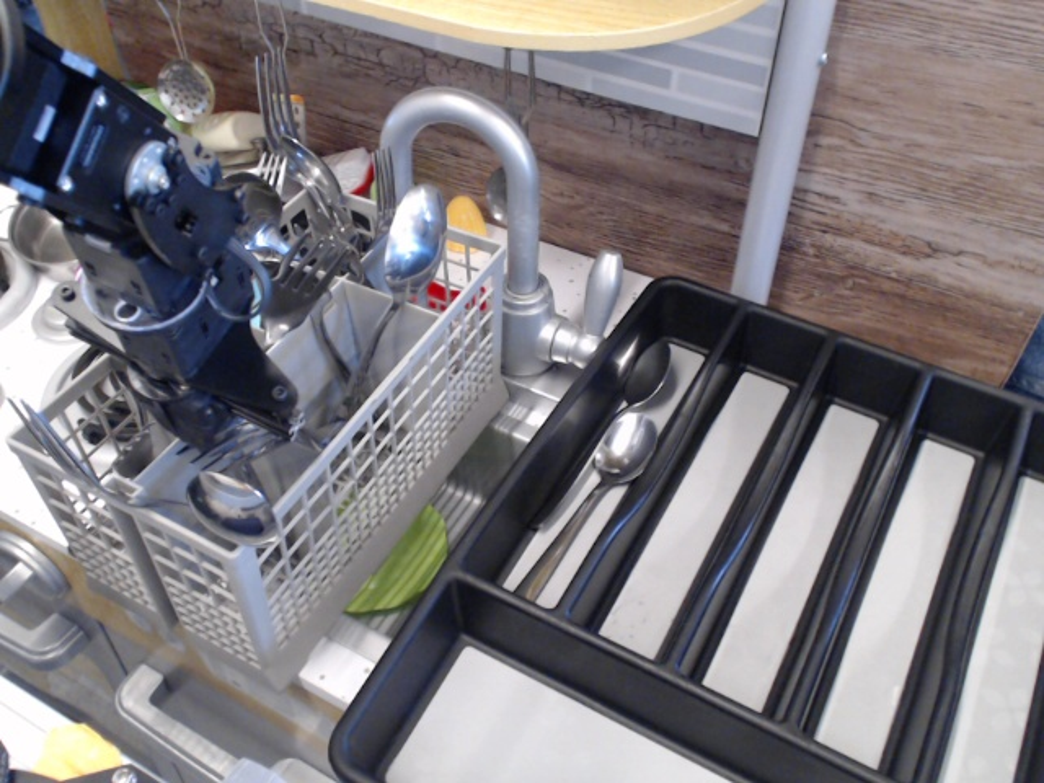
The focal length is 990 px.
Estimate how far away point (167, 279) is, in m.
0.314
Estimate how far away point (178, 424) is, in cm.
42.0
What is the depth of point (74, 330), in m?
0.391
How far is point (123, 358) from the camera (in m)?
0.380
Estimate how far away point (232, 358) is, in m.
0.369
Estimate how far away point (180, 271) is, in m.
0.303
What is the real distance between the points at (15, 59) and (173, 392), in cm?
22.0
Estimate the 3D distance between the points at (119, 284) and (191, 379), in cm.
5.8
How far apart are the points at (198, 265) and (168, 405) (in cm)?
10.9
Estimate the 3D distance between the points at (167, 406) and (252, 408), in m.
0.046
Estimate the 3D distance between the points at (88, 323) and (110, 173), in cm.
13.1
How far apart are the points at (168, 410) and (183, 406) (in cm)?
3.2
